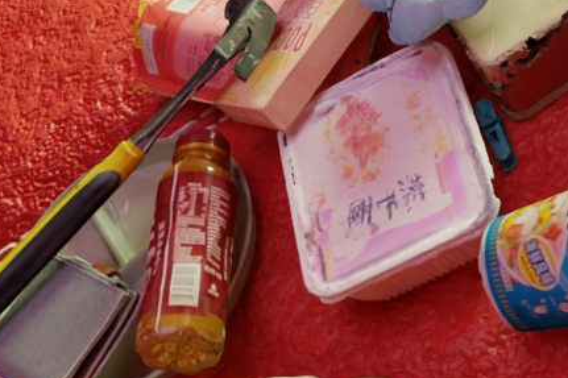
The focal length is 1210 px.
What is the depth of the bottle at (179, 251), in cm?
82.8
